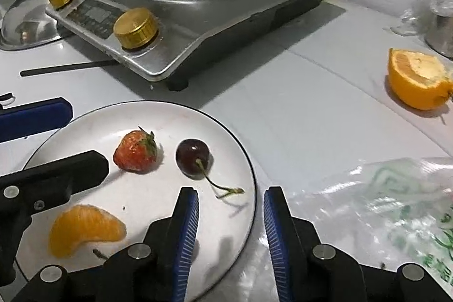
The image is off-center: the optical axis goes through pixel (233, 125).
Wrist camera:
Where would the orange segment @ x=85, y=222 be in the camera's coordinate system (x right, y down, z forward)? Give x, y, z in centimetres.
(-9.9, 7.2, 17.7)
